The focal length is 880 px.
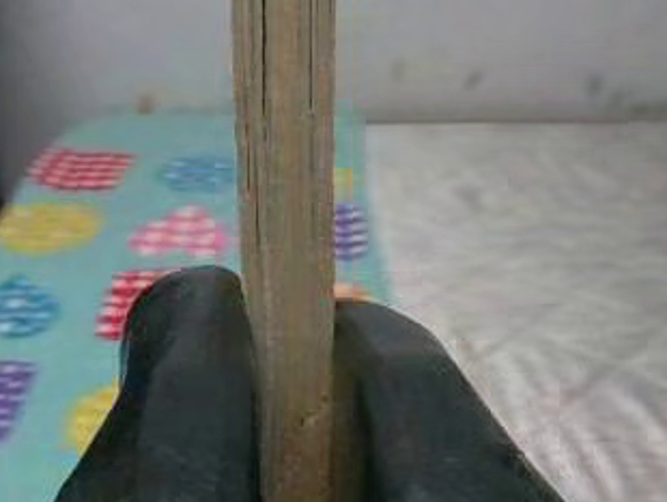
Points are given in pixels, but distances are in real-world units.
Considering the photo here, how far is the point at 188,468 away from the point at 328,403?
0.074 ft

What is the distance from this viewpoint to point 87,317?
2.718ft

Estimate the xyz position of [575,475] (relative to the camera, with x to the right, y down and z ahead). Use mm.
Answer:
(179, 168, 675)

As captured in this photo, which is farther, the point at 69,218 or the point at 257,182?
the point at 69,218

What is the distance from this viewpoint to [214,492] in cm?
6.2

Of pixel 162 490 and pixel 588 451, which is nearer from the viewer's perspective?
pixel 162 490

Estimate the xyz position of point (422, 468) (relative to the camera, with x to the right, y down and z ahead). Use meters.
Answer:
(0.007, 0.016, 0.067)

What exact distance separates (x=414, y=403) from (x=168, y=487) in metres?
0.022

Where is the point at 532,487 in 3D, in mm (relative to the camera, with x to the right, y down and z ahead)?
(15, 18, 68)

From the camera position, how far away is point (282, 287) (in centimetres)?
8.1

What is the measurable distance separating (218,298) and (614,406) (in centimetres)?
72.0

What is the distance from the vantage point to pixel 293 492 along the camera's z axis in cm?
8.4

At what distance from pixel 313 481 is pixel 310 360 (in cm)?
1.2

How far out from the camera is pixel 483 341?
82.8cm

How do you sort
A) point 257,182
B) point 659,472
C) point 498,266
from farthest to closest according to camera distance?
1. point 498,266
2. point 659,472
3. point 257,182

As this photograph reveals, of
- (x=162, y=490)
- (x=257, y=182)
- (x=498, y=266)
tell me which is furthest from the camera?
(x=498, y=266)

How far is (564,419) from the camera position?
73.5 centimetres

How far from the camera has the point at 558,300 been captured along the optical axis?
0.896m

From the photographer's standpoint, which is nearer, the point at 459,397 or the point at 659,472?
the point at 459,397

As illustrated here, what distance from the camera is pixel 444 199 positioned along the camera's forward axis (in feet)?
3.616

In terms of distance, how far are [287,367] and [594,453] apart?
2.183ft

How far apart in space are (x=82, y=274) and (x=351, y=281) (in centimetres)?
28.2

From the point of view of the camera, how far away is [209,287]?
0.286 feet
